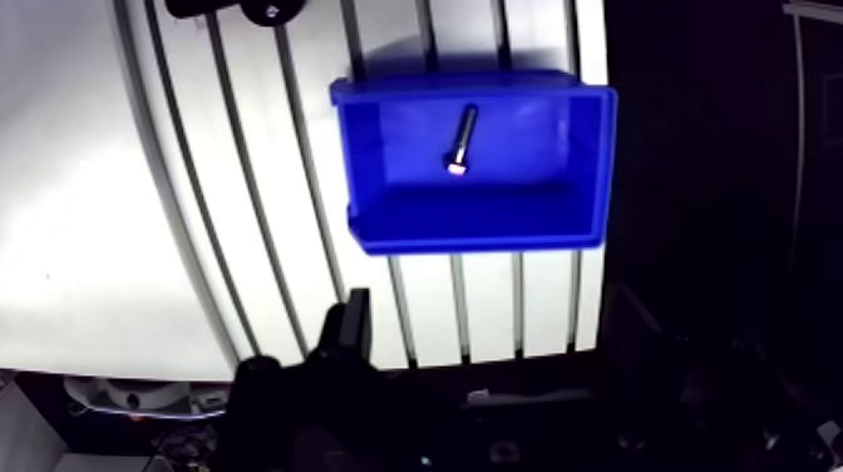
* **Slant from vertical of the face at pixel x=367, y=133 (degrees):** 28
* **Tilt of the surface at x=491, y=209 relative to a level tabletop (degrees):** 84
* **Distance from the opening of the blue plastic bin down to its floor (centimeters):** 7.2
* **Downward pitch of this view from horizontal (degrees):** 63
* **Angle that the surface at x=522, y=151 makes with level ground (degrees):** 1
